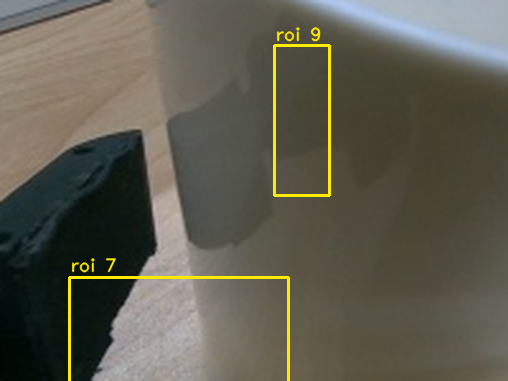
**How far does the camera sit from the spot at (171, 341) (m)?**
0.131

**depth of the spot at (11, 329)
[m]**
0.070

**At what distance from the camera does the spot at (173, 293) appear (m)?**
0.139

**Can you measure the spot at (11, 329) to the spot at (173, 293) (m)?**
0.071

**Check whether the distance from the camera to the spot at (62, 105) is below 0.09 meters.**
No.

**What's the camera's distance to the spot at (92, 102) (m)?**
0.184

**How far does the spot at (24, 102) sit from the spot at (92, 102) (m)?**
0.020

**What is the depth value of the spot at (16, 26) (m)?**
0.204

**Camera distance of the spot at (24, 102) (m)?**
0.182

